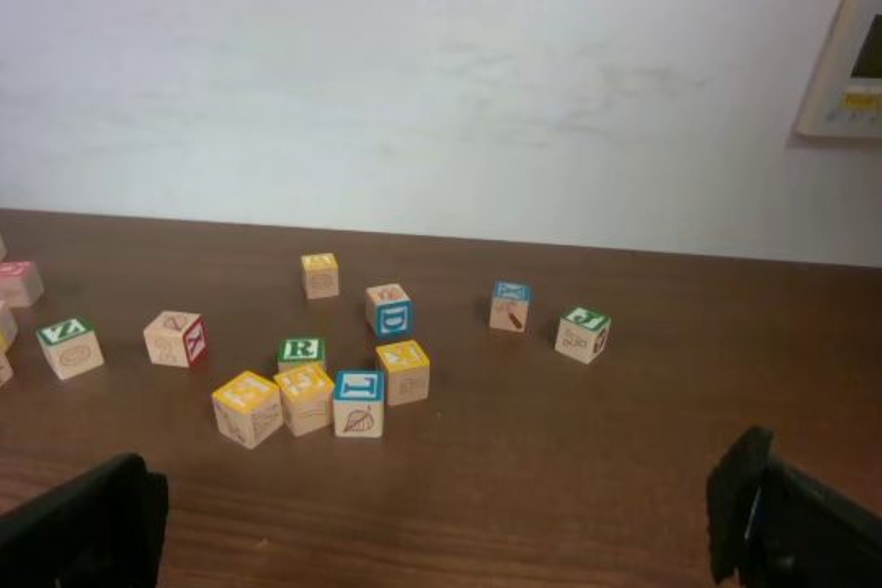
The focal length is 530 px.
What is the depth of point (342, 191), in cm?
62.6
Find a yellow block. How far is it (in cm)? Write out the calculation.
Position in the image: (404, 356)
Edges: (381, 360), (423, 352)
Apparent size = √((423 - 381)² + (360 - 352)²) = 43 px
Physical size ≈ 3.0 cm
Distance from the camera = focal length · physical size / apparent size = 530 · 3.0 / 43 = 37.0 cm
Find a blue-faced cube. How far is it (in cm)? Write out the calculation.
Position in the image: (389, 304)
Edges: (366, 311), (412, 311)
Apparent size = 412 - 366 = 46 px
Physical size ≈ 3.8 cm
Distance from the camera = focal length · physical size / apparent size = 530 · 3.8 / 46 = 43.8 cm
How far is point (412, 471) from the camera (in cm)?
32.0
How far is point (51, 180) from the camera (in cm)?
65.1
